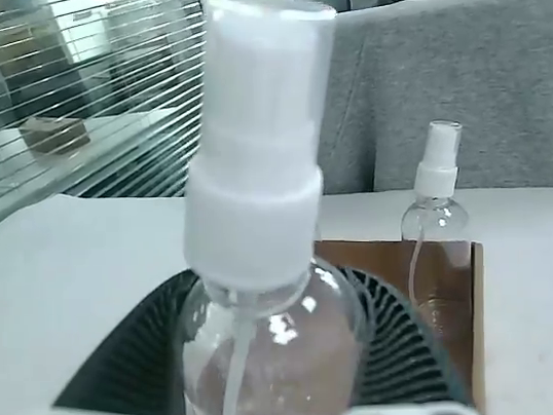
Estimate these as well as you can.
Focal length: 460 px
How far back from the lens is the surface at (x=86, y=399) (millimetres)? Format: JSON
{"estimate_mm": 85}
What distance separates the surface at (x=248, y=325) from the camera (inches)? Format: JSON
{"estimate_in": 3.9}
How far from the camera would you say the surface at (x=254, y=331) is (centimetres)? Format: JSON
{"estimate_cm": 10.0}
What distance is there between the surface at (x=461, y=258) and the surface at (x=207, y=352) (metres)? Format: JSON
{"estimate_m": 0.263}
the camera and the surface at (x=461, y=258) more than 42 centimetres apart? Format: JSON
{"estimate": false}
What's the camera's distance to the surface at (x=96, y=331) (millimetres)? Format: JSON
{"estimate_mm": 502}
